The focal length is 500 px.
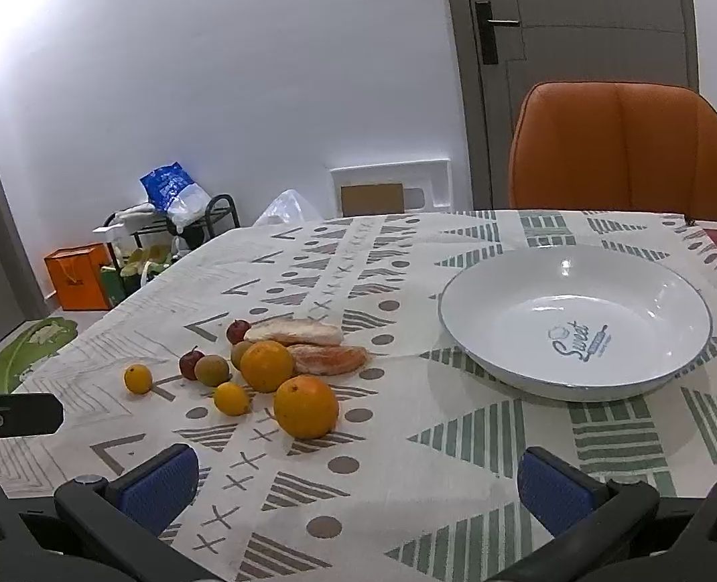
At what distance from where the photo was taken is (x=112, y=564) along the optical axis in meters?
0.061

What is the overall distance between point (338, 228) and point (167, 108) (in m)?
1.685

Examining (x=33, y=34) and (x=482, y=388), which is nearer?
(x=482, y=388)

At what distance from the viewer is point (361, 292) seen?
46.4cm

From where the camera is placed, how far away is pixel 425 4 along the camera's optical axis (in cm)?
154.9

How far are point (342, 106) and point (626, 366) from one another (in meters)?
1.690

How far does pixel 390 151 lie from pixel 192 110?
863mm

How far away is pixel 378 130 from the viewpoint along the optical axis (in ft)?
5.937

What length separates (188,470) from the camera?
0.393ft

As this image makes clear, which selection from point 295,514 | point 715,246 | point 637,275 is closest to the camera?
point 295,514

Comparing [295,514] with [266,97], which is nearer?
[295,514]

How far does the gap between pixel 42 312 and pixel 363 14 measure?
234.5 cm

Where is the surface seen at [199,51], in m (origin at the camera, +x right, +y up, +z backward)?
(-0.646, 0.993, -1.818)

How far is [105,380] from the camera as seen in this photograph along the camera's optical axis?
0.410 meters

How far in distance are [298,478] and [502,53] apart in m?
1.682

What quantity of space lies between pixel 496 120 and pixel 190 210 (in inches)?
48.89

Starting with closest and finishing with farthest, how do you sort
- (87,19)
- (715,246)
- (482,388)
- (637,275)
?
(482,388)
(637,275)
(715,246)
(87,19)

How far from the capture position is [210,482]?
28.4 centimetres

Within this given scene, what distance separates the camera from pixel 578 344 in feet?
1.133

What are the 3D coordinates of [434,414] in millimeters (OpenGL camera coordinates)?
(49, -79, -311)

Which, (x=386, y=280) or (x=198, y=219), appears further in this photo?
(x=198, y=219)

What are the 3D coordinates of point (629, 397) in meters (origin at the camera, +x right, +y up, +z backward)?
(0.180, -0.067, -0.291)

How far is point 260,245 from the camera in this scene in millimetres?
664
